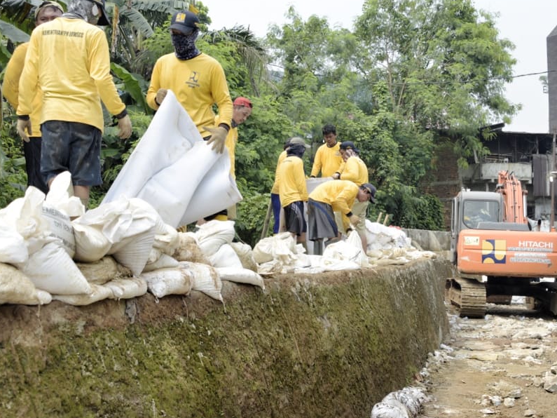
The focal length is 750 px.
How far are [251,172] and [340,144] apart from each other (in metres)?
6.07

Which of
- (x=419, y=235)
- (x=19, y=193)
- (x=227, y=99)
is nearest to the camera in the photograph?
(x=227, y=99)

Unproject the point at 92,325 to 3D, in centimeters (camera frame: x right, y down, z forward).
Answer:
(-61, 38, 250)

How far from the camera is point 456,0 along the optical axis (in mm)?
34381

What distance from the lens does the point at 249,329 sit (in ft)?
11.8

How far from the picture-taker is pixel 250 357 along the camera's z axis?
350 cm

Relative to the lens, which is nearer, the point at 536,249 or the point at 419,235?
the point at 536,249

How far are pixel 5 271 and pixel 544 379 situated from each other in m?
6.49

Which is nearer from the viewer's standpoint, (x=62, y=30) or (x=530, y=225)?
(x=62, y=30)

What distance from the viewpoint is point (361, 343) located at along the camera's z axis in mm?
5392

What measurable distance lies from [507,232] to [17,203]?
12.5 m

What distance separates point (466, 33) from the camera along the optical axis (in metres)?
34.1

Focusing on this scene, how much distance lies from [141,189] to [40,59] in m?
0.99

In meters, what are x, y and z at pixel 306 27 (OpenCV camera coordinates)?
(1.25, -8.10, 33.22)

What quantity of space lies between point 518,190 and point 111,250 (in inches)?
716

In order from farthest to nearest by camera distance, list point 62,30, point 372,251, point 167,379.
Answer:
point 372,251 → point 62,30 → point 167,379

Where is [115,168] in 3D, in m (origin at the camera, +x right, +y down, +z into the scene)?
(-2.74, -0.68, 12.79)

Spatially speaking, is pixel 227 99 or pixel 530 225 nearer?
pixel 227 99

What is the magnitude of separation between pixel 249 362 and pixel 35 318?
1.40m

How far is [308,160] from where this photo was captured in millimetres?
24182

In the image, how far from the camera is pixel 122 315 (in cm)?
270

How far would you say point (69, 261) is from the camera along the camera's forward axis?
7.83 feet

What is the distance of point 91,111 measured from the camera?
4.41m
